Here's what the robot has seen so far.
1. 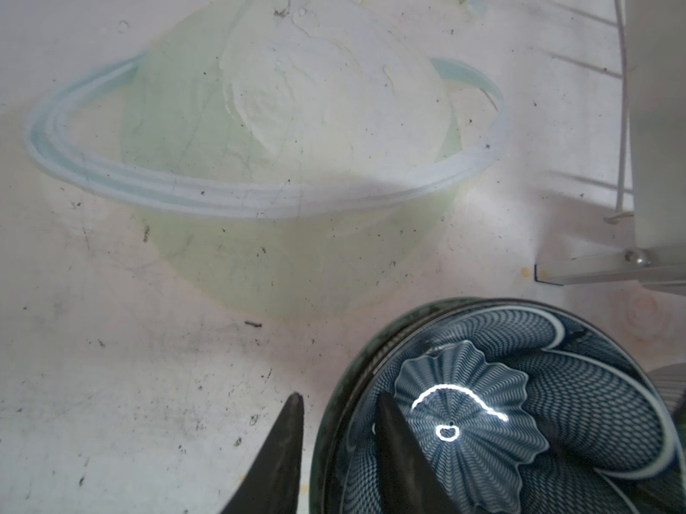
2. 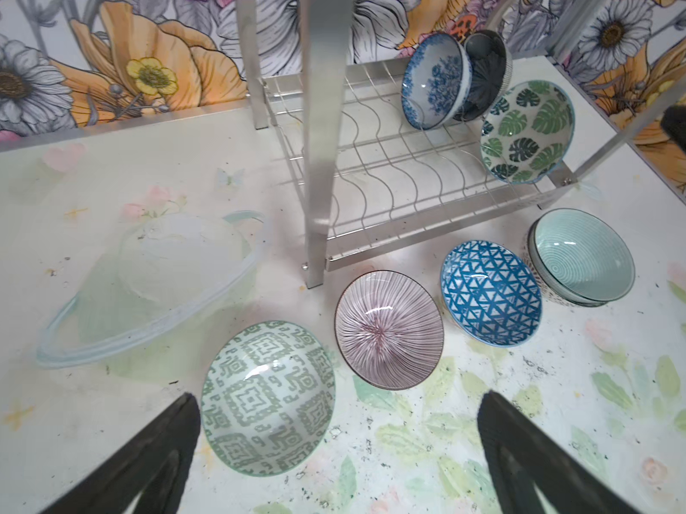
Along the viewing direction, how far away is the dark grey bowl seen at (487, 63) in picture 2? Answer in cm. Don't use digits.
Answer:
Forty-five centimetres.
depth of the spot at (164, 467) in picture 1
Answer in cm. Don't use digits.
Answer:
Fourteen centimetres.
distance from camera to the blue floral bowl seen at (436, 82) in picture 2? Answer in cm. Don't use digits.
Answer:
Forty-five centimetres.
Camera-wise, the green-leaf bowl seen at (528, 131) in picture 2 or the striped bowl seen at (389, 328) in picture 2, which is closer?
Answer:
The striped bowl.
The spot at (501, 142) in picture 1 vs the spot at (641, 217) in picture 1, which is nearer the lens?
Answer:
The spot at (641, 217) in picture 1.
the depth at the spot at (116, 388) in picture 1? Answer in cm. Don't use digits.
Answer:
Fourteen centimetres.
